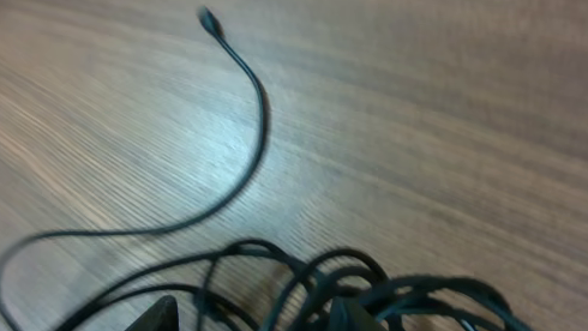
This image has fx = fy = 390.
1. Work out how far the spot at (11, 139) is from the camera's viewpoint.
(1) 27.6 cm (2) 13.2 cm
(1) 27.6 cm
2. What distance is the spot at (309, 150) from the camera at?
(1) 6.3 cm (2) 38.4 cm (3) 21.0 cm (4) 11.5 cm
(3) 21.0 cm
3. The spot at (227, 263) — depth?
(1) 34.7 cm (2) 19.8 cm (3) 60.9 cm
(2) 19.8 cm
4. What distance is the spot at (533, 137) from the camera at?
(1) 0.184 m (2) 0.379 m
(1) 0.184 m
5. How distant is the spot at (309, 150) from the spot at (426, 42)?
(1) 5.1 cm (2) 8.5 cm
(2) 8.5 cm
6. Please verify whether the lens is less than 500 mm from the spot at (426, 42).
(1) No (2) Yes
(2) Yes
